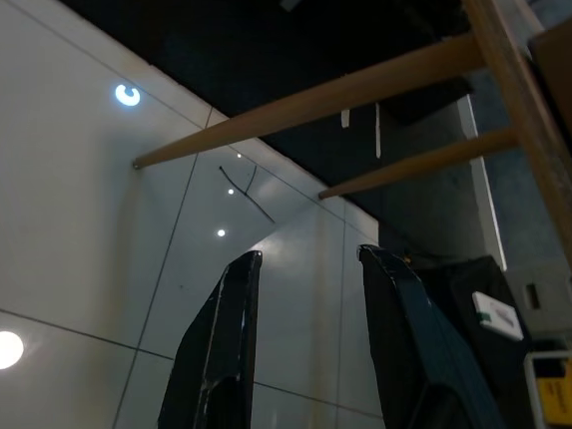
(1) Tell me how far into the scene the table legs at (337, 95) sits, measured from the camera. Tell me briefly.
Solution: 544 millimeters from the camera.
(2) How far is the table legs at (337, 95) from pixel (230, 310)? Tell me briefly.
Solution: It's about 502 millimeters.
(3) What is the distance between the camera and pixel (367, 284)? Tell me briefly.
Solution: Roughly 105 millimeters from the viewpoint.
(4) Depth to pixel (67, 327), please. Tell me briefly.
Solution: It's roughly 720 millimeters from the lens.
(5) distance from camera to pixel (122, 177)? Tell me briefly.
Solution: 899 millimeters from the camera.
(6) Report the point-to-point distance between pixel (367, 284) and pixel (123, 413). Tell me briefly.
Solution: I get 783 millimeters.
